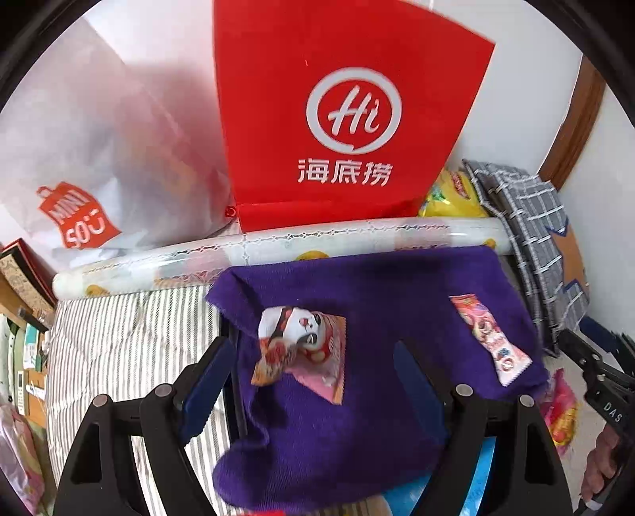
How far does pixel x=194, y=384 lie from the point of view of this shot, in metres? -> 0.072 metres.
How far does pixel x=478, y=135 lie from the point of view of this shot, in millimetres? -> 304 millimetres.
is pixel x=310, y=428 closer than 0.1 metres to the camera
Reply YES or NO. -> NO.
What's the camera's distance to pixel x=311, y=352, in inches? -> 6.4 inches.
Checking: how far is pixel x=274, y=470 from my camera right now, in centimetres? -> 14.3 centimetres.
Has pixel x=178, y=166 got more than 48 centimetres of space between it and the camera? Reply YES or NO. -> NO.
